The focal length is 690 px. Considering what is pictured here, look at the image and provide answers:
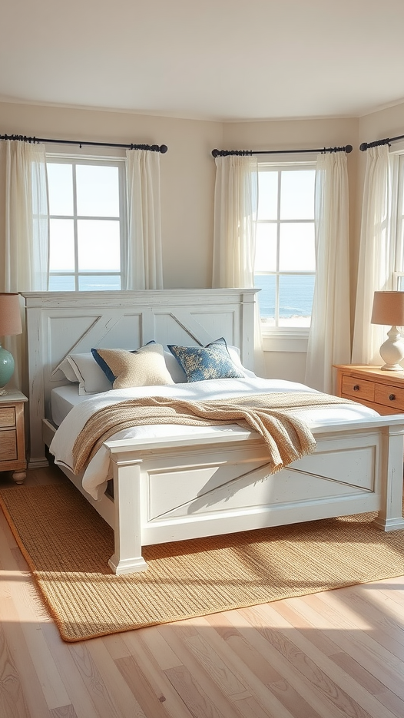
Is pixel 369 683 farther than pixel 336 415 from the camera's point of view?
No

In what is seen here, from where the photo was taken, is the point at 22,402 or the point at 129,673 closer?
the point at 129,673

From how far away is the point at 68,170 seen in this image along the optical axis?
514 centimetres

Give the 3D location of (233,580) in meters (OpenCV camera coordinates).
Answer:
(0.14, 0.97, 3.00)

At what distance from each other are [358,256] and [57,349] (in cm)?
249

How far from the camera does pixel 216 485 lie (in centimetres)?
324

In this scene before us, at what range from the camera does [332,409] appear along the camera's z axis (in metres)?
3.67

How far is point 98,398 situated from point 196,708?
2.06m

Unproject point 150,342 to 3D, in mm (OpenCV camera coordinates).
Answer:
(-369, -121, 4961)

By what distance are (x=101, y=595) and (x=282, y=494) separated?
40.1 inches

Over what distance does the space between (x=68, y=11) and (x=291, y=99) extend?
211 cm

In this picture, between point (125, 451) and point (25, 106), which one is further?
point (25, 106)

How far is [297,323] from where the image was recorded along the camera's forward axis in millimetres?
5710

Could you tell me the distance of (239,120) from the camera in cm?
552

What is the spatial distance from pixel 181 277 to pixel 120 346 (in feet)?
2.83

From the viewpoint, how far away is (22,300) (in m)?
4.94

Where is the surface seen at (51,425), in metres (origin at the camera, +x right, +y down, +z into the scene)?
(-1.01, 0.45, 4.58)

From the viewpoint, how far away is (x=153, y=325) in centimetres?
515

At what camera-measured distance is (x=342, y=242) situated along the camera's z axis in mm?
5449

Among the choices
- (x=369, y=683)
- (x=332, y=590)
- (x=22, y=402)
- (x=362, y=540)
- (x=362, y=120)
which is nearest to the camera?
(x=369, y=683)

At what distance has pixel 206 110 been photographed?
525cm

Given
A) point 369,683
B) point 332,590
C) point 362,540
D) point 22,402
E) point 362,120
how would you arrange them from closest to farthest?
point 369,683 < point 332,590 < point 362,540 < point 22,402 < point 362,120

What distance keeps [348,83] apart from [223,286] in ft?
5.79
